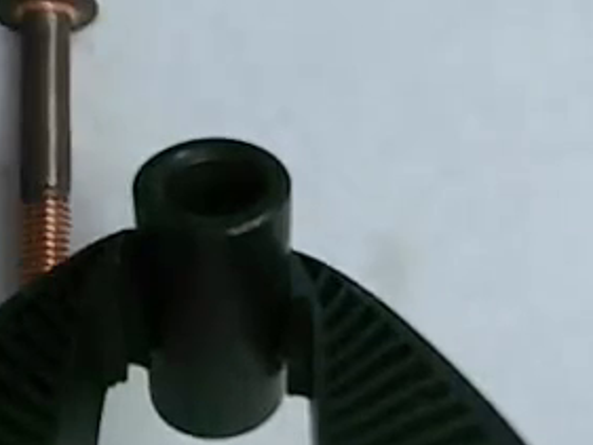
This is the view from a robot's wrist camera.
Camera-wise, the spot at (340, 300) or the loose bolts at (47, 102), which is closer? spot at (340, 300)
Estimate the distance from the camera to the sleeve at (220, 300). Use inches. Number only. 4.7
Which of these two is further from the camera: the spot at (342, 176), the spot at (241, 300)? spot at (342, 176)
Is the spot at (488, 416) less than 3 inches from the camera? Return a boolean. False
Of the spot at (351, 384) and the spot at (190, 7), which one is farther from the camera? spot at (190, 7)
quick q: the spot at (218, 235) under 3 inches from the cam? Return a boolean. False
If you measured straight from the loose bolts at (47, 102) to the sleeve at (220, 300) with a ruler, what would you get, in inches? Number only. 3.1
